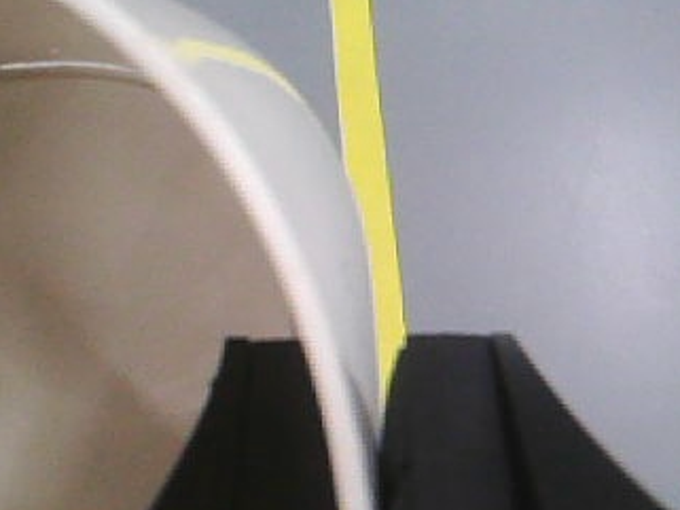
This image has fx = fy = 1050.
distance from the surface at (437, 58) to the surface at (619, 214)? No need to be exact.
It comes to 1 ft.
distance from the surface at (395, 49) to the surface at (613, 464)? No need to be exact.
It comes to 4 ft.
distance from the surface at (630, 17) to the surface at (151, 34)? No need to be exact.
It comes to 4 ft.
